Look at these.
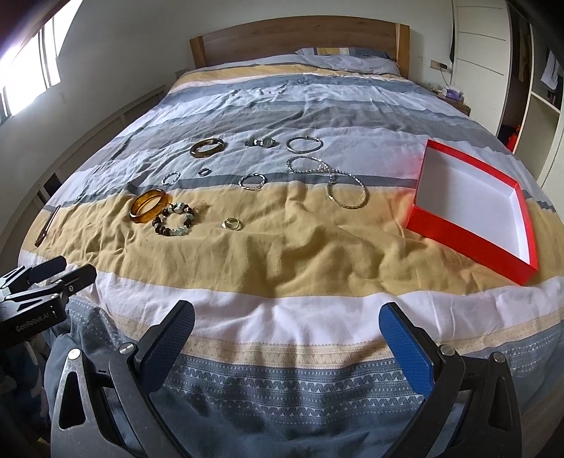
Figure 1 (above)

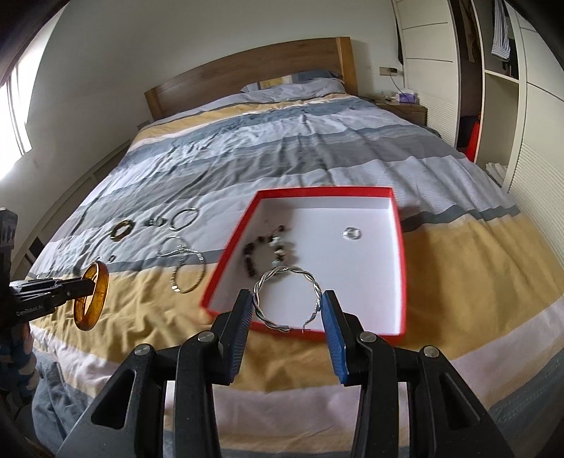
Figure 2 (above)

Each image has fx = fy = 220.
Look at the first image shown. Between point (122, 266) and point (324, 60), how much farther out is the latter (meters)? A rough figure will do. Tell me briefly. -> It's 0.89 m deeper.
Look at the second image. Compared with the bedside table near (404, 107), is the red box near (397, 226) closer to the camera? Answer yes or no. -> Yes.
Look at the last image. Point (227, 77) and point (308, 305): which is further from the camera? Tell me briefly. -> Point (227, 77) is the farther one.
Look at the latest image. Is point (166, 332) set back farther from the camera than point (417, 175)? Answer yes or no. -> No.
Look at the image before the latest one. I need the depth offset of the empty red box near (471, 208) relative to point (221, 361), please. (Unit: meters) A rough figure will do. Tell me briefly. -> It's 0.09 m farther away.
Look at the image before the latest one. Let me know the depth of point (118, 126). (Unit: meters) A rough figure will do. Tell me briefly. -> It's 1.17 m away.
